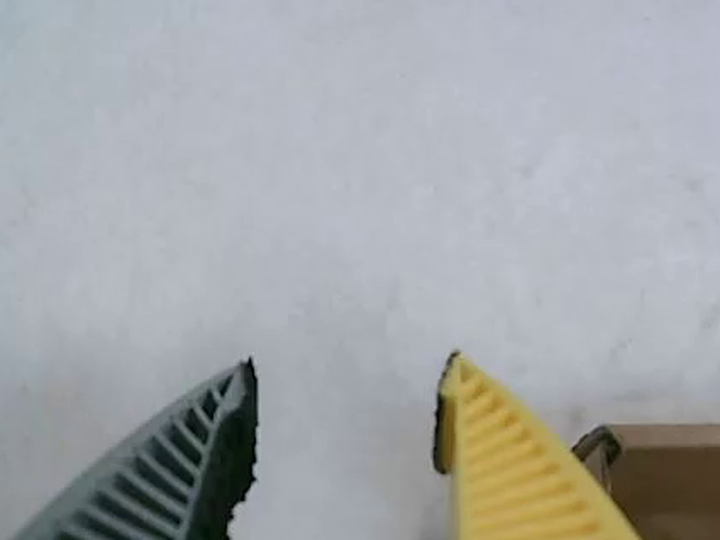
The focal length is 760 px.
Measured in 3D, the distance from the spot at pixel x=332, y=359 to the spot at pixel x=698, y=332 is 107 millimeters.
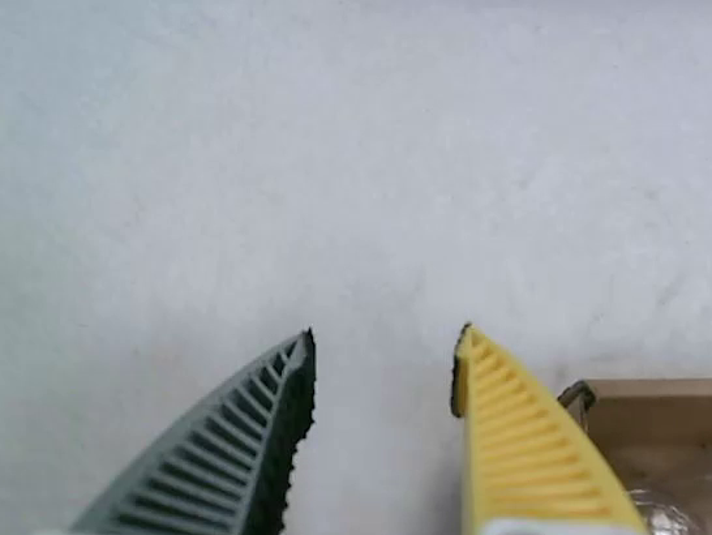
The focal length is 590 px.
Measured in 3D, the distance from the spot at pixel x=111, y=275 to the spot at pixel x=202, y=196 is 51 millimeters.
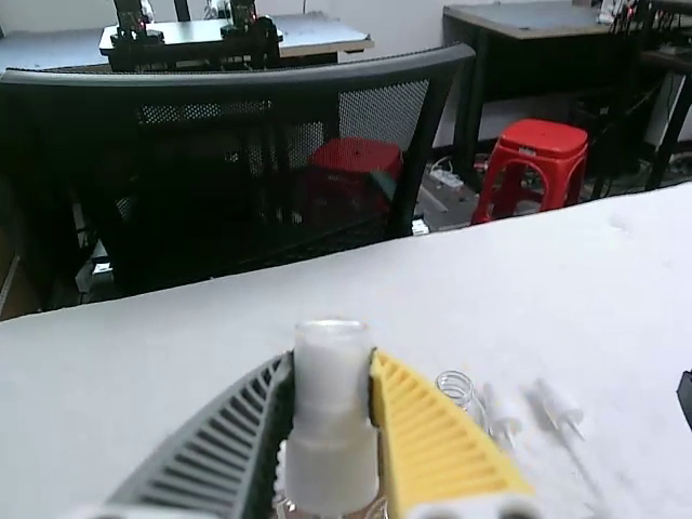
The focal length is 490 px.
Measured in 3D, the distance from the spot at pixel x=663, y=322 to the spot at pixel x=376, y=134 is 378 millimeters.
